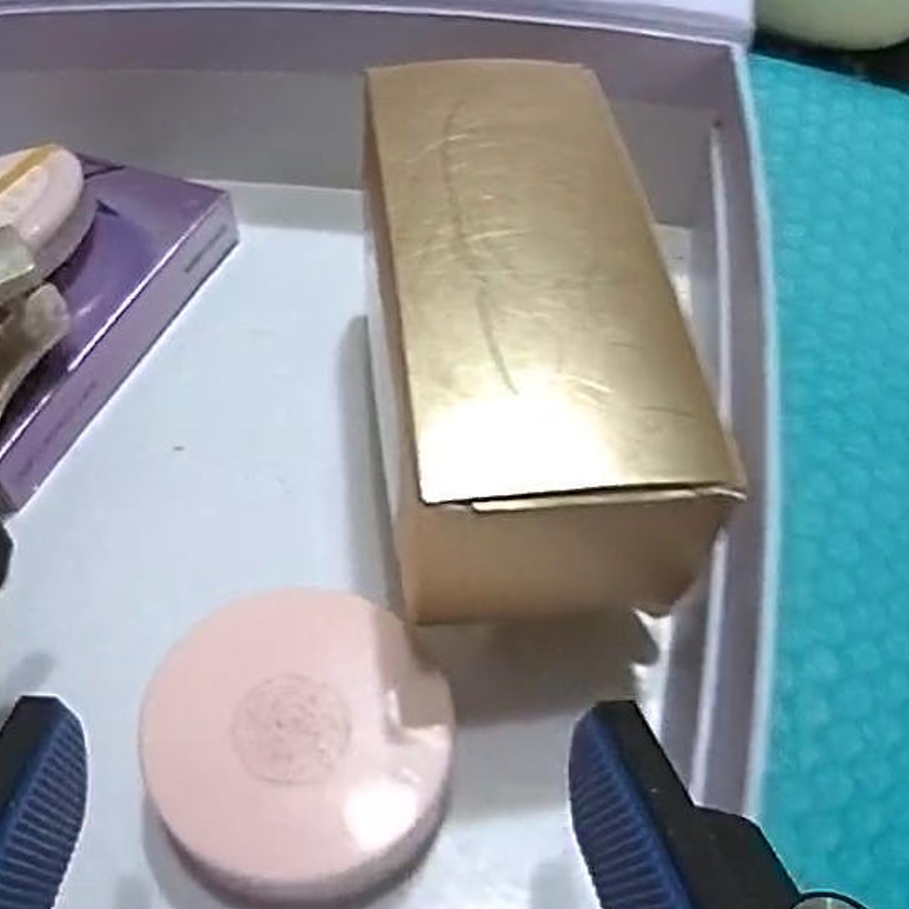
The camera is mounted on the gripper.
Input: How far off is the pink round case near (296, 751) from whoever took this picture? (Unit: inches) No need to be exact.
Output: 6
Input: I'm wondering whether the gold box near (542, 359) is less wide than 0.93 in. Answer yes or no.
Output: No.
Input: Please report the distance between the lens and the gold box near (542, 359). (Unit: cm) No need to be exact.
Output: 14
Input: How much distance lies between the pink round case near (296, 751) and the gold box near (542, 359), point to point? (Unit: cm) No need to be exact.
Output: 7
